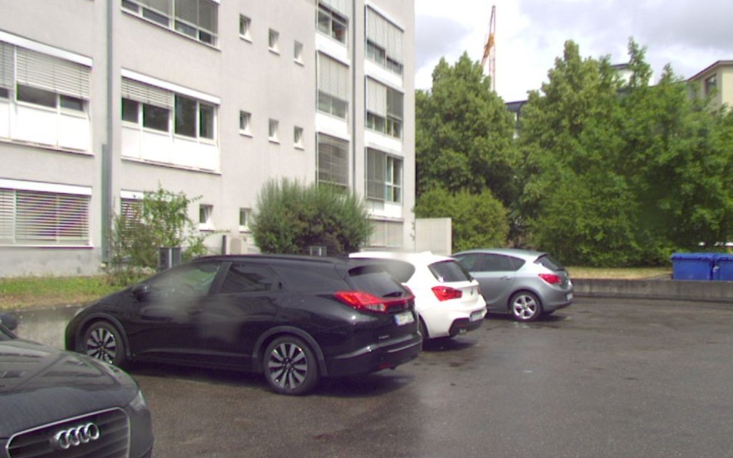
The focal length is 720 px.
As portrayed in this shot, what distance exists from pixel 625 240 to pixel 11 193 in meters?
21.3

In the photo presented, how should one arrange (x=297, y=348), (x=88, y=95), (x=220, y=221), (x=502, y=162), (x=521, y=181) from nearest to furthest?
1. (x=297, y=348)
2. (x=88, y=95)
3. (x=220, y=221)
4. (x=502, y=162)
5. (x=521, y=181)

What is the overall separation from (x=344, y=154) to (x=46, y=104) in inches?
535

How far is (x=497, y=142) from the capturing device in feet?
144

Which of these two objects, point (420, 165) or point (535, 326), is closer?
point (535, 326)

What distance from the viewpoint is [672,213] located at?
26644mm

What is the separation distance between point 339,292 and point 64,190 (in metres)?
11.7

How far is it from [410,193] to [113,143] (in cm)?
2010

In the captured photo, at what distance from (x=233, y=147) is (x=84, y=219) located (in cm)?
638

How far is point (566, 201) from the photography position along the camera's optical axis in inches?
1106

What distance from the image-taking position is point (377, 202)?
108 ft

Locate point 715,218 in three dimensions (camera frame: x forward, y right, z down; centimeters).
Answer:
(2678, 1279, -39)

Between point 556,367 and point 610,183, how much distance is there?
20543mm

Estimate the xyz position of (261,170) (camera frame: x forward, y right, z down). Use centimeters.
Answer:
(2436, -351, -190)

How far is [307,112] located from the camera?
27224 mm

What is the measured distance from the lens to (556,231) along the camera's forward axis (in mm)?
28484

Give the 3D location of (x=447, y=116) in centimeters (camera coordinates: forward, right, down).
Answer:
(4538, 505, -680)

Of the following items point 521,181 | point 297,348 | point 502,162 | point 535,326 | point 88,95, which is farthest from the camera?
point 521,181

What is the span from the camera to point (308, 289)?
7.83m

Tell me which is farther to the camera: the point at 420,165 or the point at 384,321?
the point at 420,165

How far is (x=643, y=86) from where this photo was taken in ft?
108

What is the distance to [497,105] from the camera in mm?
45715

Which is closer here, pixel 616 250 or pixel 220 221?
pixel 220 221
